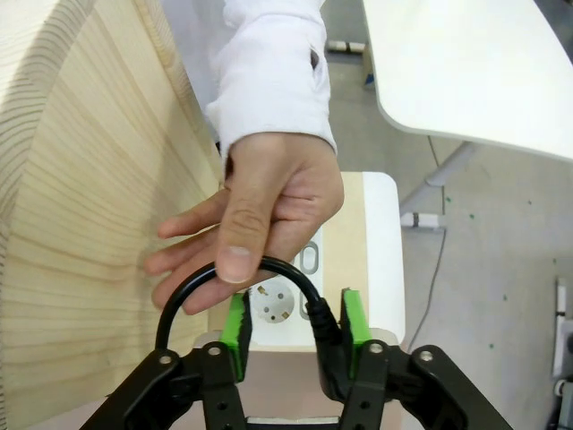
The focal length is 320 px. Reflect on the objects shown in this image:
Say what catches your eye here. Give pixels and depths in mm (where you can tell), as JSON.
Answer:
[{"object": "long thin black power cable", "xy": [271, 267]}, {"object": "white multi-socket power strip", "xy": [282, 300], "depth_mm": 290}]

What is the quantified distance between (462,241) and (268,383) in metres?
1.244

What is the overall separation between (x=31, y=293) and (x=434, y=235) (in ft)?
4.658

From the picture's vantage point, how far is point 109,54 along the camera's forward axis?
111mm

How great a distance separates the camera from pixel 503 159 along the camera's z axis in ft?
4.664

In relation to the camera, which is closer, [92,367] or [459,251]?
[92,367]

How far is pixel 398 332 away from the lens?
1.042ft

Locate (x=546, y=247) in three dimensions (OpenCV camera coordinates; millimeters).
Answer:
(1343, 135, 1293)

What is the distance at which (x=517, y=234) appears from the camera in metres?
1.308

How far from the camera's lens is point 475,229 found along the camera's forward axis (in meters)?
1.312

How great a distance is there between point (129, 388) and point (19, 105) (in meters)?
0.089

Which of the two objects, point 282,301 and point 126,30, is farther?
point 282,301

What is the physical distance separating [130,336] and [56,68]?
0.131 metres

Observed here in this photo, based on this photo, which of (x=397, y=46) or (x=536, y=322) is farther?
(x=536, y=322)

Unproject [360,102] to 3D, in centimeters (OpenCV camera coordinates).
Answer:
(35.6, -57.8, 147.9)

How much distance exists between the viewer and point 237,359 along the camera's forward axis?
0.107 metres

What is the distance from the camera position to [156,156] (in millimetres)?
180

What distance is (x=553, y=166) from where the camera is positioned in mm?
1431
